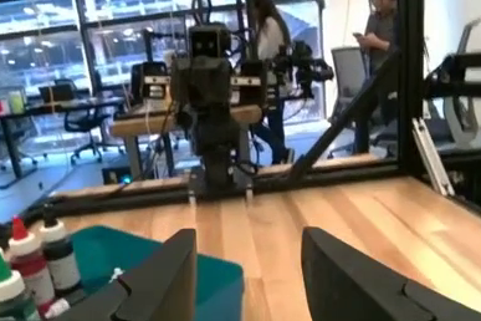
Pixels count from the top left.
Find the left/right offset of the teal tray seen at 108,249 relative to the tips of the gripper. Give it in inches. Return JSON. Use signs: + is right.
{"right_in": -5.9}
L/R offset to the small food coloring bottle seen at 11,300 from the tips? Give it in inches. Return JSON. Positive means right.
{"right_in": -7.3}
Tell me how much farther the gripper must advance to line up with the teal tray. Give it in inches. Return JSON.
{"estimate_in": 14.3}
